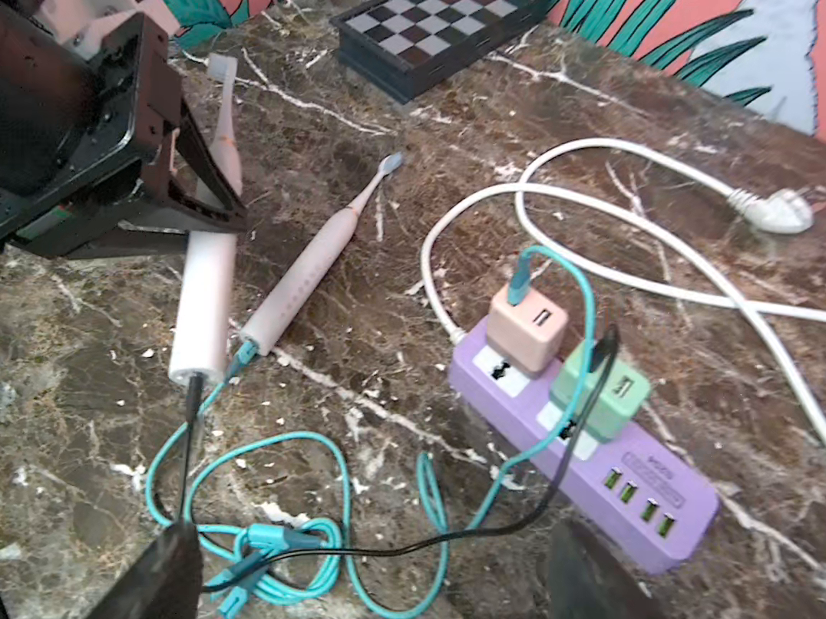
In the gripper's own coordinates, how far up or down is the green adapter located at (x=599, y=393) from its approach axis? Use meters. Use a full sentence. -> The up/down move of the end effector in its own frame that lines it up with the green adapter located at (x=599, y=393) is 0.094 meters down.
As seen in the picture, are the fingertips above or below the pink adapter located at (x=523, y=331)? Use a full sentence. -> The fingertips appear below the pink adapter located at (x=523, y=331) in the picture.
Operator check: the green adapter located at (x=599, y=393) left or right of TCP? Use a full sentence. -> To center on the green adapter located at (x=599, y=393), the arm must translate right.
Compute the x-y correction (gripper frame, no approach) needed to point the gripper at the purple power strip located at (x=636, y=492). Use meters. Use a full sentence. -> To center the purple power strip located at (x=636, y=492) on the tool axis, the gripper moves 0.143 meters to the right and 0.148 meters down.
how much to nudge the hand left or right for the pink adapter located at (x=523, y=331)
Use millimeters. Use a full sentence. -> Lining my fingers up with the pink adapter located at (x=523, y=331) takes a sideways move of 85 millimeters to the right.
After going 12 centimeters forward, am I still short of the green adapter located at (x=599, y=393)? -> yes
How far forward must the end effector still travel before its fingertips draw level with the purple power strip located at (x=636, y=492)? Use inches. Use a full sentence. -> The axial distance from the jaws to the purple power strip located at (x=636, y=492) is 5.3 inches.
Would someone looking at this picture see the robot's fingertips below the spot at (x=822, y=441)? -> Yes.
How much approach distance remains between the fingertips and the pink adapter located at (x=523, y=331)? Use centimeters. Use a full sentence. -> The gripper's remaining advance to be level with the pink adapter located at (x=523, y=331) is 18.0 centimeters.
